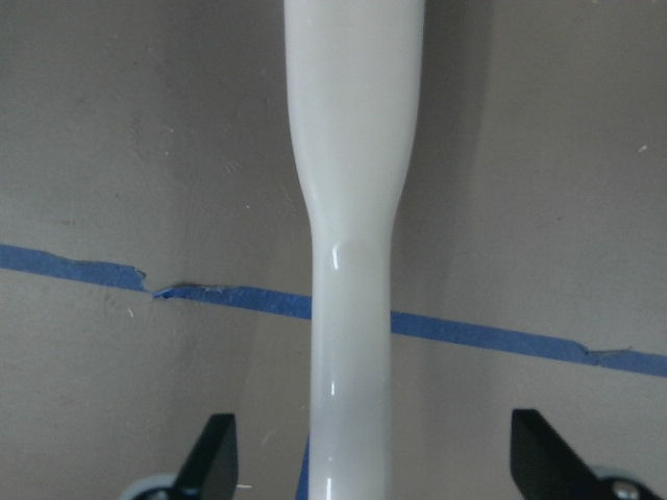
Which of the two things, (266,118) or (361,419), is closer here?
(361,419)

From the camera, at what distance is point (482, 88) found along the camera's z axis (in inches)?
7.28

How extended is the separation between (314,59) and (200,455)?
108 mm

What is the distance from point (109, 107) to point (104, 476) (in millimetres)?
162

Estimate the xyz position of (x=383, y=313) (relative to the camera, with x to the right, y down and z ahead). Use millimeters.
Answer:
(13, 19, 140)

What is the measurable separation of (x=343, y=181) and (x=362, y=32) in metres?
0.040

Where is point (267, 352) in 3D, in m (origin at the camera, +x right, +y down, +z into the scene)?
(-0.031, 0.045, 0.206)

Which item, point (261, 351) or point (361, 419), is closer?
point (361, 419)

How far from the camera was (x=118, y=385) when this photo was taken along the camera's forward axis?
0.681 ft

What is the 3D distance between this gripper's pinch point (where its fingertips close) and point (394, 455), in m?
0.071

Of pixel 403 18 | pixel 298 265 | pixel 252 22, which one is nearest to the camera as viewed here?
pixel 403 18

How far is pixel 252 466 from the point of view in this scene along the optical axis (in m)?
0.218

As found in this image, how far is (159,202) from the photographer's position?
191 millimetres

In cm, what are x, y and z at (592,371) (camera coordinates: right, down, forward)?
(11.2, 5.5, 21.4)

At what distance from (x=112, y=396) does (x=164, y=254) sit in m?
0.069

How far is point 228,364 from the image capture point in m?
0.207

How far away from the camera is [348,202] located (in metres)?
0.138

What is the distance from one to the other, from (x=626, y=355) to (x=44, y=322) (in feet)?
0.823

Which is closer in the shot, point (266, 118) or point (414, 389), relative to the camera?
point (266, 118)

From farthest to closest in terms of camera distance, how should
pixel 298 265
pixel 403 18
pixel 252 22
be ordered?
1. pixel 298 265
2. pixel 252 22
3. pixel 403 18

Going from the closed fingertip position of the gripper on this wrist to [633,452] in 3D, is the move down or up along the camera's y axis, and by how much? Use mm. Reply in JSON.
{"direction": "down", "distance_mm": 36}

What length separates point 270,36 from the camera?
0.586 feet

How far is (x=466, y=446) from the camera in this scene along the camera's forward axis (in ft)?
0.721

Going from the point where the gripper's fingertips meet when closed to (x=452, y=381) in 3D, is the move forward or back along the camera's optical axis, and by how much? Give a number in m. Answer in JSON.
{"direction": "forward", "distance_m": 0.053}

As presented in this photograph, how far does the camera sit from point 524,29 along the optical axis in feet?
0.593

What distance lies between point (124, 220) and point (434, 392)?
14.9 cm

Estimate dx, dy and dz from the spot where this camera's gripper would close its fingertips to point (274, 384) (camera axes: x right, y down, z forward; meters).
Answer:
(-0.039, 0.000, 0.050)
